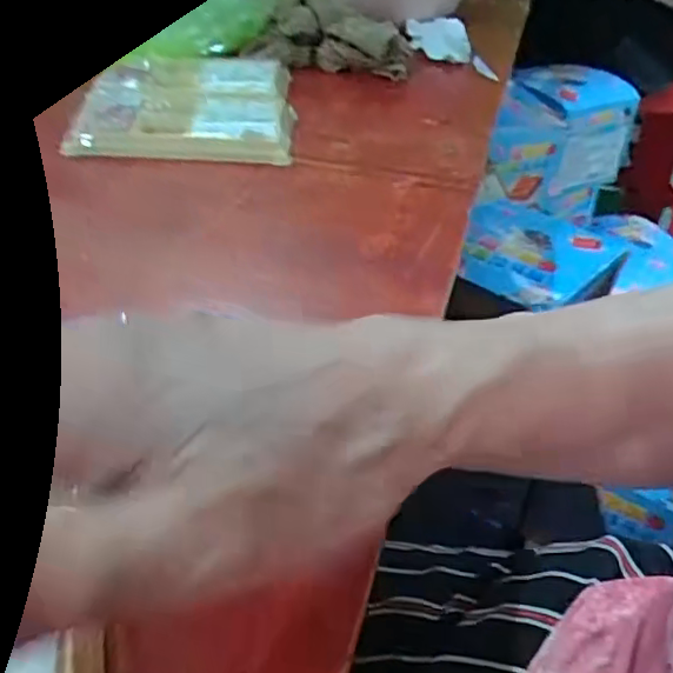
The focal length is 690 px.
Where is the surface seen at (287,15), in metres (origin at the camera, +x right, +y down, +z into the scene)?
(-0.038, -0.251, 0.542)

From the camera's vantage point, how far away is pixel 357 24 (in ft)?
1.717

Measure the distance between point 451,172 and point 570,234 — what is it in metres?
0.282

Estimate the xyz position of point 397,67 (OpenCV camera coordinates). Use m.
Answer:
(0.047, -0.210, 0.540)

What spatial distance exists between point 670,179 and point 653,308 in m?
1.398

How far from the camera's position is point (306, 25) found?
0.539 m

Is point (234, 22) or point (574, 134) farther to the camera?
point (574, 134)

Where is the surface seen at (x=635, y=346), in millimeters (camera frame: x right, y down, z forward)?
(94, 3, 216)

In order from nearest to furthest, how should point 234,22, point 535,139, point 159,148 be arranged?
point 159,148 → point 234,22 → point 535,139

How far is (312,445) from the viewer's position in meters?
0.140

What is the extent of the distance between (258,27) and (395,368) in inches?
18.87

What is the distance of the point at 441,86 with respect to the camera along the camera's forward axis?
544mm

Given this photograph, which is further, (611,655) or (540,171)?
(540,171)

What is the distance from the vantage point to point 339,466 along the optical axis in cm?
14.2

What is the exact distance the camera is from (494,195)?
883 mm

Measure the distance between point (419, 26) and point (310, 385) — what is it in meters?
0.531

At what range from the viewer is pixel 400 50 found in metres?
0.543

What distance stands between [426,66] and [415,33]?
49 mm

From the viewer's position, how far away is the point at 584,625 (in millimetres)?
313

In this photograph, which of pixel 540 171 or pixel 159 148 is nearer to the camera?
pixel 159 148

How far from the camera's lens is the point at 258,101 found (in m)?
0.467

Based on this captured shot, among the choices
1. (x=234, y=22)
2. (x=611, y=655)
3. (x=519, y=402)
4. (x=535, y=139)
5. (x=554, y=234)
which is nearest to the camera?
(x=519, y=402)

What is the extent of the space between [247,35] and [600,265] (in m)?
0.374
